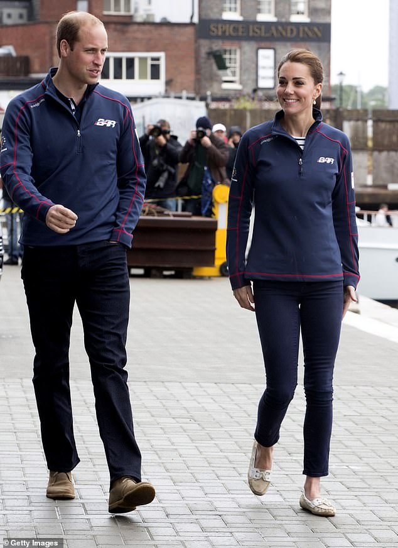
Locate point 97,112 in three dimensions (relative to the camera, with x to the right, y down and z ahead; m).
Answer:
(-0.43, -0.68, 4.84)

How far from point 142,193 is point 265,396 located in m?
1.03

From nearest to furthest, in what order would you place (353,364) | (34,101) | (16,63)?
(34,101), (353,364), (16,63)

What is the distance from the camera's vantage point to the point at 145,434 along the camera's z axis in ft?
21.3

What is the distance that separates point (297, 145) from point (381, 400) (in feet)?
11.0

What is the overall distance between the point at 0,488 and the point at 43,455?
696mm

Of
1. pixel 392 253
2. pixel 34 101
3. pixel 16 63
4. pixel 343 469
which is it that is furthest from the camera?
pixel 16 63

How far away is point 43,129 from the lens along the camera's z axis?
4.78 metres

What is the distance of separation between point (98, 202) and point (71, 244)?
8.2 inches

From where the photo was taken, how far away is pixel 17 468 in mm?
5570

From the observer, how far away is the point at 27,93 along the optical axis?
482cm

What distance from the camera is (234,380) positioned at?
8.48m

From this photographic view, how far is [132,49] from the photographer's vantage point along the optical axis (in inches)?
2323

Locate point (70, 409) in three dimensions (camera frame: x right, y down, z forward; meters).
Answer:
(-0.57, 0.60, 5.11)

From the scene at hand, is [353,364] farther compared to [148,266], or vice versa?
[148,266]

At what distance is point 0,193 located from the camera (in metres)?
21.4

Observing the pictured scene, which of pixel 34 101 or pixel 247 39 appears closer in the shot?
pixel 34 101

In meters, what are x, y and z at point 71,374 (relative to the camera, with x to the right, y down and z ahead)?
(-0.93, 0.74, 8.41)

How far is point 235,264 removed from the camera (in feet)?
16.7

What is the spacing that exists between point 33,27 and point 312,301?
54.9 m

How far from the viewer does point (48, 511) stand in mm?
4828

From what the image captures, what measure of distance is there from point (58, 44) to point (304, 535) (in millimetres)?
2249

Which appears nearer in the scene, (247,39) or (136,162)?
(136,162)
